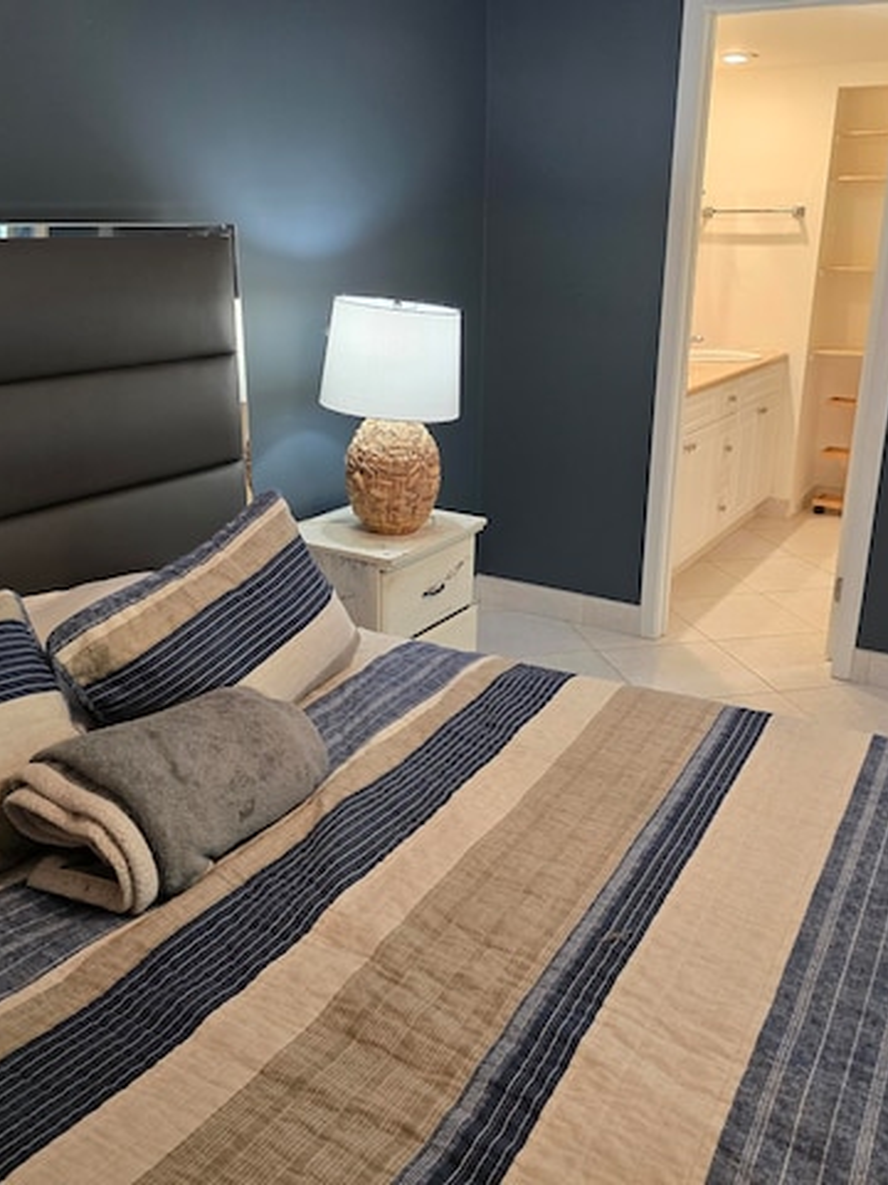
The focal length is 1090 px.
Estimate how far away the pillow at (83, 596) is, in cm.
205.3
